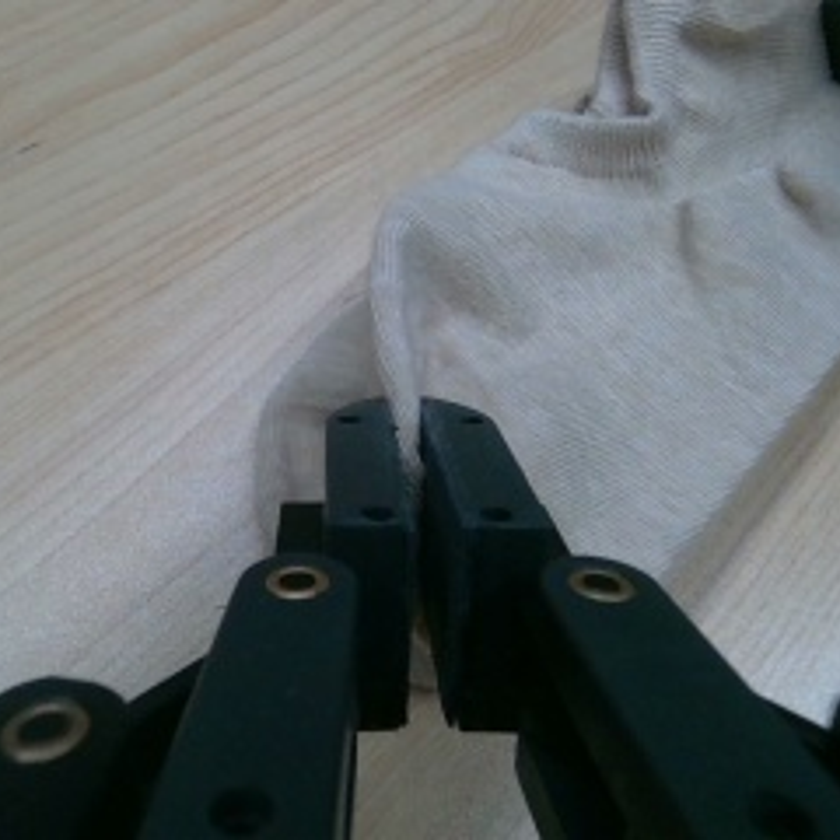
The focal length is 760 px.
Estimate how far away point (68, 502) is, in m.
0.15
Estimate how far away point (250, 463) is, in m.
0.15
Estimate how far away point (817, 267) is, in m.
0.16
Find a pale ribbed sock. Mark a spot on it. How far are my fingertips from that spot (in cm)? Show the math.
Where the fingertips would meet: at (394, 470), depth ≈ 11.4 cm
Pale ribbed sock: at (624, 274), depth ≈ 15.5 cm
Ahead = object depth - fingertip depth = 15.5 - 11.4 = 4.1 cm
Right of the fingertips ≈ 5.1 cm
Down from the fingertips ≈ -3.7 cm
Total distance = √(ahead² + right² + down²) = √(4.1² + 5.1² + (-3.7)²) = 7.5 cm
